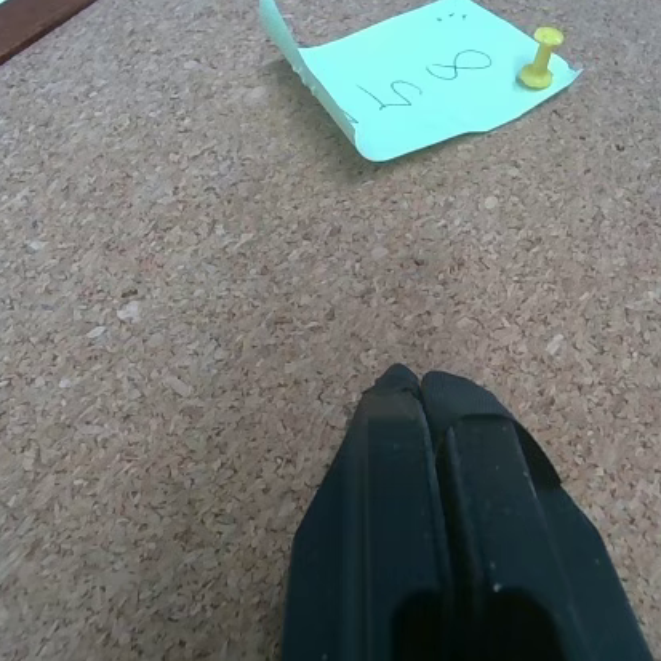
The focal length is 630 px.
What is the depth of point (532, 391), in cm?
10.7
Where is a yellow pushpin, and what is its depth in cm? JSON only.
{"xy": [546, 52], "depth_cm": 14.4}
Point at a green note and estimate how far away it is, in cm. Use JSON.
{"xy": [416, 76], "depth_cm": 15.4}
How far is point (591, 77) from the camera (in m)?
0.156
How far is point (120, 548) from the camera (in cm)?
9.1
